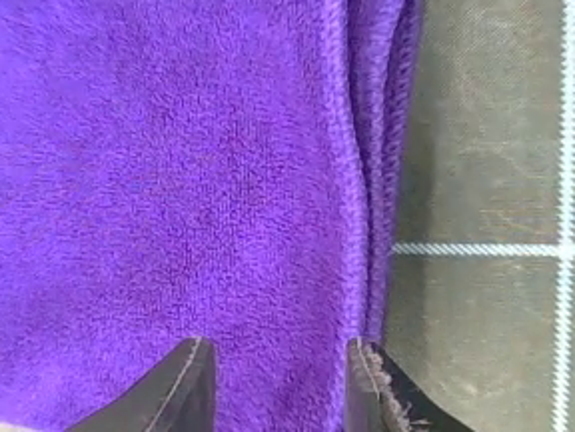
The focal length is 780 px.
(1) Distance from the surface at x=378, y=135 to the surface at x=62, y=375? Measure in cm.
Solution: ~12 cm.
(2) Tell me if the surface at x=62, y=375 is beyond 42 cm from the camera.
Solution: No.
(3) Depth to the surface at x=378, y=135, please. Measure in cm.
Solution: ~18 cm.
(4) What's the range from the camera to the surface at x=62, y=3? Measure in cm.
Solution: ~21 cm.
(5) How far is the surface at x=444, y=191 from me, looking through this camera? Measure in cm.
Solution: ~20 cm.
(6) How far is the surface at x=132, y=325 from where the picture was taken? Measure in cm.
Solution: ~22 cm.
